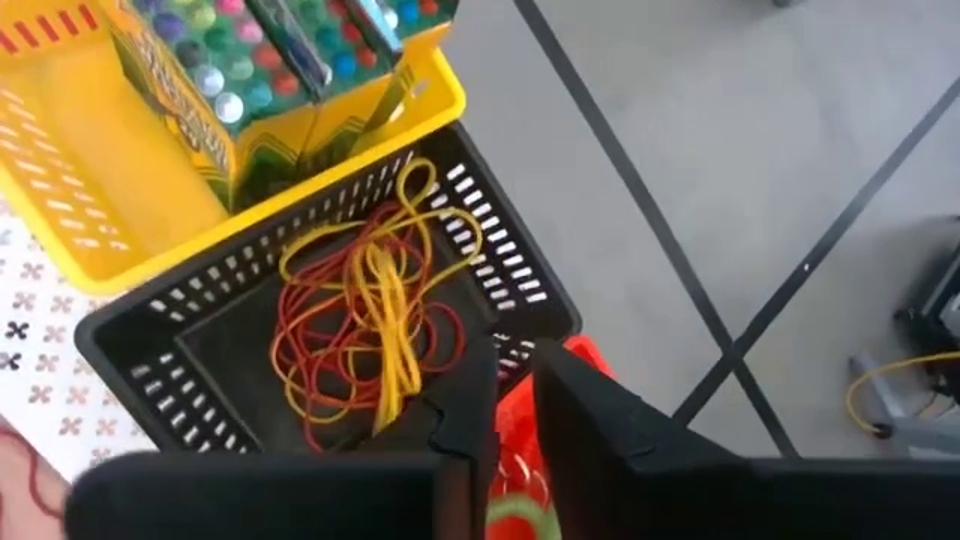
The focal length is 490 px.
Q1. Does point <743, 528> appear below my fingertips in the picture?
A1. yes

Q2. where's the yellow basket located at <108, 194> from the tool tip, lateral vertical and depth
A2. 16.0 cm to the left, 1.7 cm up, 9.8 cm forward

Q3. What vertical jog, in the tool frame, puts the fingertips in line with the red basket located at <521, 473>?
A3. 12.4 cm down

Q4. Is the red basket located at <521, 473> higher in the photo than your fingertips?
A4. no

